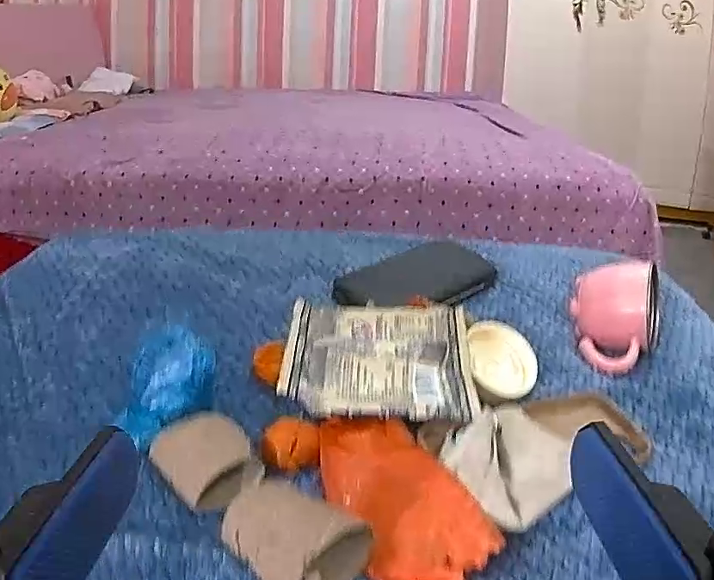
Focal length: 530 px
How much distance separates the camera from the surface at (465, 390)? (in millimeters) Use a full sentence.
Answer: From where the picture was taken, the surface at (465, 390) is about 335 millimeters away.
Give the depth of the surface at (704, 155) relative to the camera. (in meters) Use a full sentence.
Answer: From where the picture was taken, the surface at (704, 155) is about 2.43 meters away.
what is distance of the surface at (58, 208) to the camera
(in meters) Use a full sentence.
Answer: The surface at (58, 208) sits 1.09 meters from the camera.
